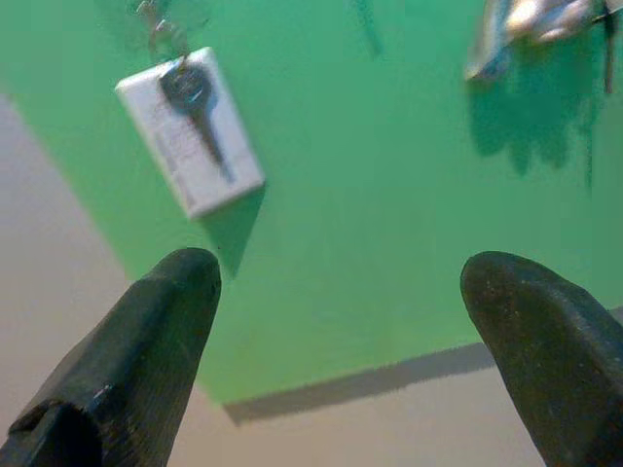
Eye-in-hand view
Depth ordering question: the spot at 117,353 in front of the spot at 503,21 relative to the camera? Reply YES or NO.
YES
Please compute the straight-line distance between the spot at 540,346 and the spot at 117,353. [cm]
7.3 centimeters
Compute the depth of the spot at 540,346 in camera coordinates. [cm]
7.2 centimeters
